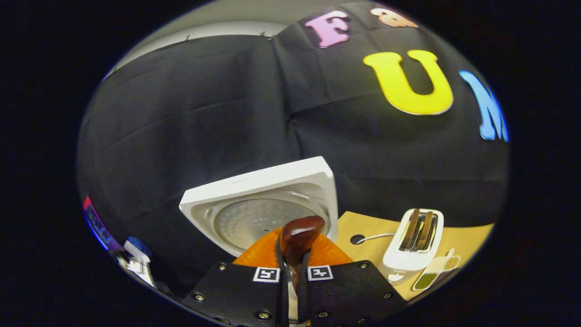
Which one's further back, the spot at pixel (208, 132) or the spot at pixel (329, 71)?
spot at pixel (208, 132)
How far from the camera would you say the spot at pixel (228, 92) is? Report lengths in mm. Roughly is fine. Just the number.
695
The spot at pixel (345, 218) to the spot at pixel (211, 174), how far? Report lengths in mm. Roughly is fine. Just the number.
737
